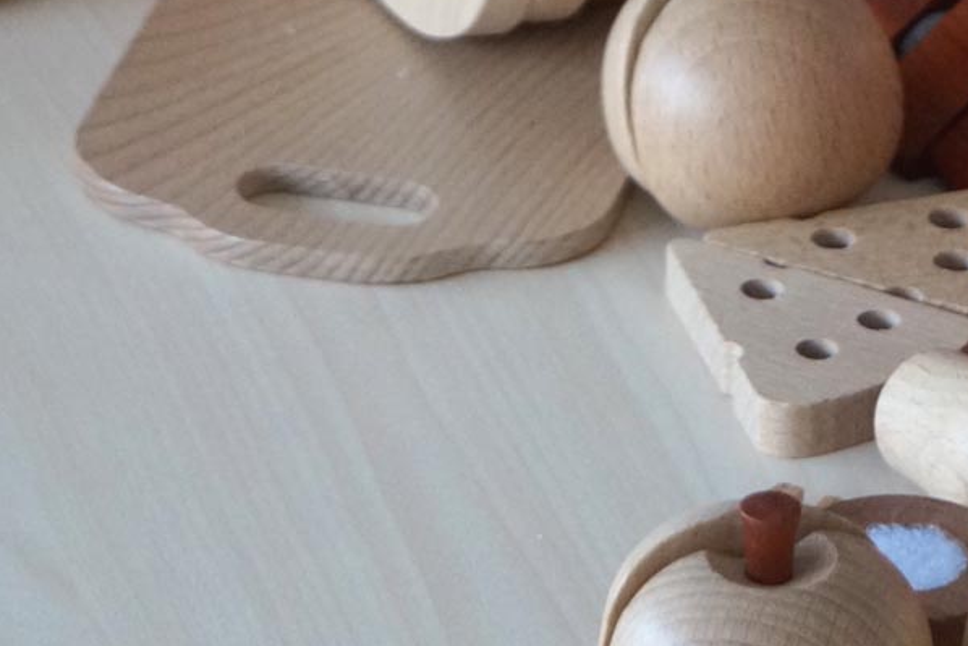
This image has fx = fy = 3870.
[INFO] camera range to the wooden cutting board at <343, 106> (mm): 674
